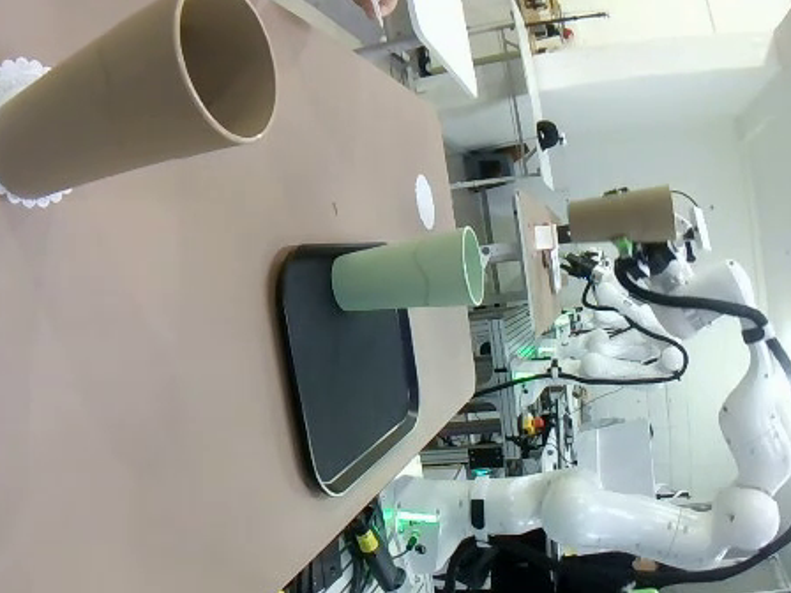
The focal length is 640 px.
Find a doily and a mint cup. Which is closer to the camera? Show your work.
Doily: at (7, 78), depth ≈ 29.5 cm
Mint cup: at (435, 269), depth ≈ 65.3 cm
Compare the depths: 29.5 < 65.3
Answer: doily
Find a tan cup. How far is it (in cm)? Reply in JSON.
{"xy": [175, 83], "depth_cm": 23.6}
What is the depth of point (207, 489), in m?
0.475
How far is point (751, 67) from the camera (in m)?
3.519
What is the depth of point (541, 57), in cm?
386.3
